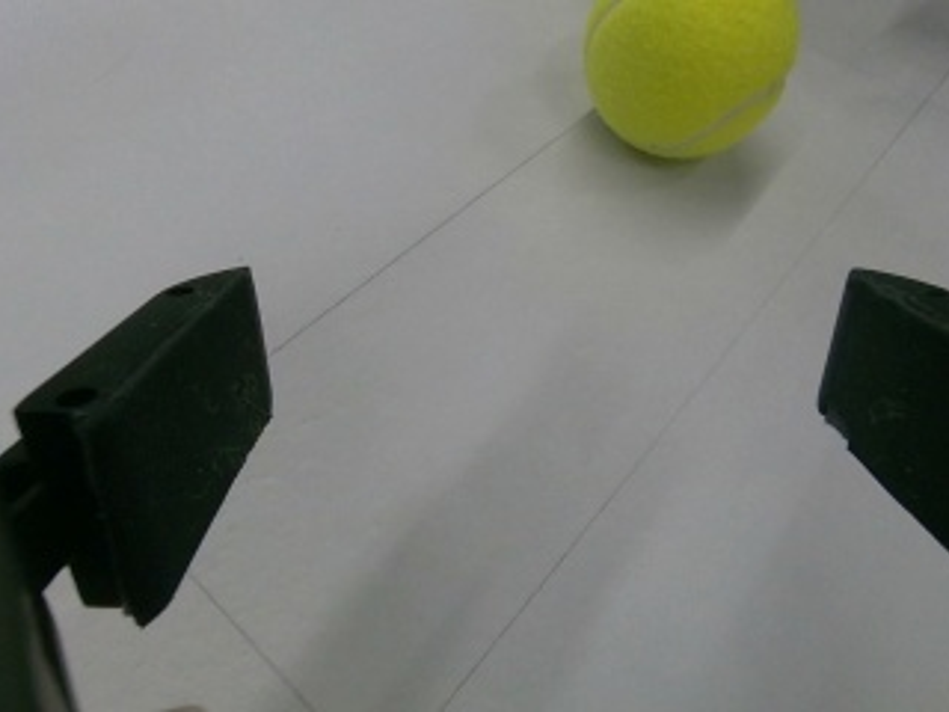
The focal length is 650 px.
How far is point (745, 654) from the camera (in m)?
0.140
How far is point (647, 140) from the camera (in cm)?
21.0
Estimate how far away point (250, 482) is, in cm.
15.2
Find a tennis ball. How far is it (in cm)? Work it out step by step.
Pixel: (689, 60)
Opposite edges: (588, 80), (784, 80)
Apparent span = 784 - 588 = 196 px
True span ≈ 5.9 cm
Depth = focal length * true span / apparent span = 650 * 5.9 / 196 = 19.6 cm
